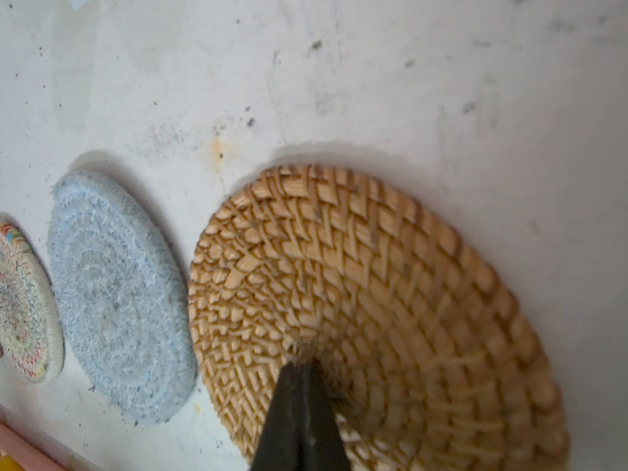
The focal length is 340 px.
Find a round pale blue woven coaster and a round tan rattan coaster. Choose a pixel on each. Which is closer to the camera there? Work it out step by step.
Round pale blue woven coaster: pixel (115, 276), depth ~ 14.2 cm
Round tan rattan coaster: pixel (332, 274), depth ~ 8.3 cm
Depths: 8.3 < 14.2
Answer: round tan rattan coaster
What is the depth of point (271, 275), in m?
0.09
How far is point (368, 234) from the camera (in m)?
0.08
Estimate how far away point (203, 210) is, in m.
0.11
